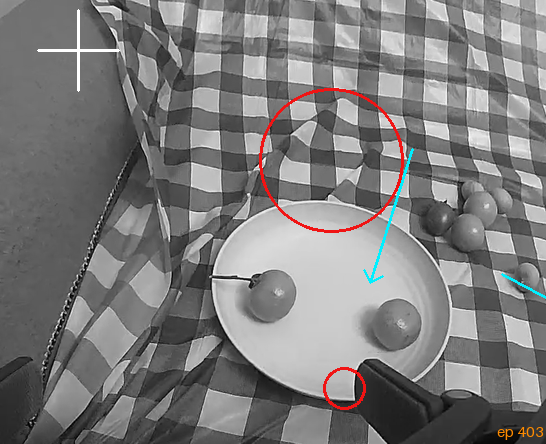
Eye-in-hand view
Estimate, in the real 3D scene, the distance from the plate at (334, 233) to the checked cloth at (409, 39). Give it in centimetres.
32.5 centimeters.
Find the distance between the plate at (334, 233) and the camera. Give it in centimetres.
44.1 centimeters.
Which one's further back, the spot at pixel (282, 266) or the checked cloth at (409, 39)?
The checked cloth at (409, 39).
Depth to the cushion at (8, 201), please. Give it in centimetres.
26.3 centimeters.
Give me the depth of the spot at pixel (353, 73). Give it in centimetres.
60.9 centimeters.
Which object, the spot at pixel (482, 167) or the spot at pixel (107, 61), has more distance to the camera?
The spot at pixel (482, 167).
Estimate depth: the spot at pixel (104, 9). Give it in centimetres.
42.3 centimeters.
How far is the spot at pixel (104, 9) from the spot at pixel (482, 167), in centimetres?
46.1 centimeters.
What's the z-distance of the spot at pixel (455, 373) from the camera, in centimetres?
35.9 centimeters.
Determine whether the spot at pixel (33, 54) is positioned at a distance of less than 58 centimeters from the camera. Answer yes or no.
Yes.
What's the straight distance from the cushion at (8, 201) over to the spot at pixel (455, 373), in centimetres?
35.3 centimeters.
